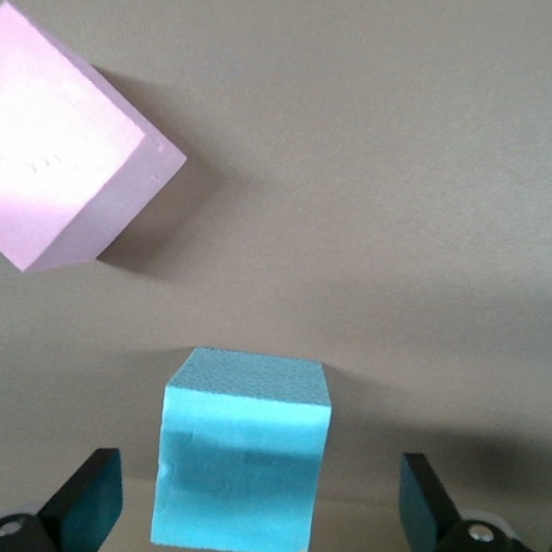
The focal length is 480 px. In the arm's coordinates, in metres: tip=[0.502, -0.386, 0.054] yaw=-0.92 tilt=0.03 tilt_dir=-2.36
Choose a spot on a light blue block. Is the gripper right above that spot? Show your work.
Light blue block: at (244, 470)
Where the gripper would land: (262, 467)
Offset right in the image: about -0.007 m
Offset up in the image: about -0.001 m
Image right, in the arm's axes = (cos(yaw), sin(yaw)) = (cos(-0.92), sin(-0.92)) = (0.606, -0.796)
Image up, in the arm's axes = (-sin(yaw), cos(yaw)) = (0.796, 0.606)
Move = offset right * image right + offset up * image up = -0.007 * (0.606, -0.796) + (-0.001) * (0.796, 0.606) = (-0.005, 0.005) m
Goal = tip + move = (0.502, -0.386) + (-0.005, 0.005) = (0.497, -0.381) m
Distance to move = sqrt((-0.005)^2 + 0.005^2) = 0.007 m
Lined up (within 0.02 m)? 0.007 < 0.02, so yes
